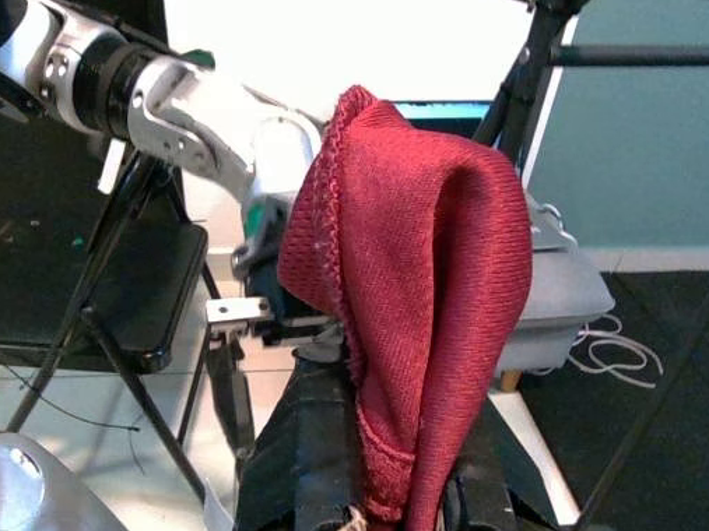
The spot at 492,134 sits 47.8 centimetres from the camera.
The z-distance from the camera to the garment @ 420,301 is 6.7 centimetres.
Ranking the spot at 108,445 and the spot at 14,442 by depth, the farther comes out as the spot at 108,445.
